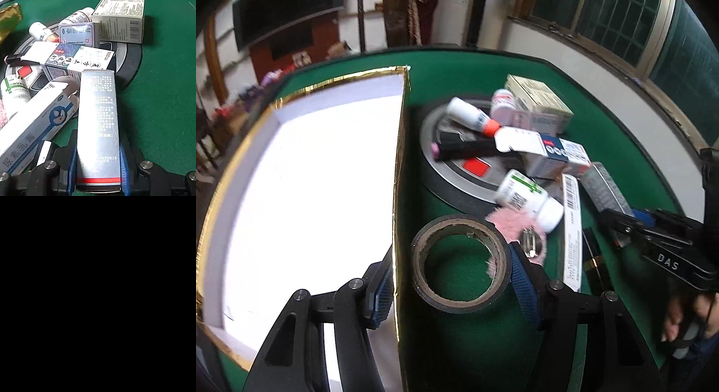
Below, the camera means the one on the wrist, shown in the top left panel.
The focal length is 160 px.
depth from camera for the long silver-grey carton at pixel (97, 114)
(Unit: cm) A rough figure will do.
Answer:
11 centimeters
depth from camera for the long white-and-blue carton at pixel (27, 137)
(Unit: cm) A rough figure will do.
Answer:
13 centimeters
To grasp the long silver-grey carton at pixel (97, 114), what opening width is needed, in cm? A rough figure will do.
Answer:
3 centimeters
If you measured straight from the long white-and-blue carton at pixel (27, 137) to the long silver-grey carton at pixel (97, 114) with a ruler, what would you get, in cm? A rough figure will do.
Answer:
7 centimeters
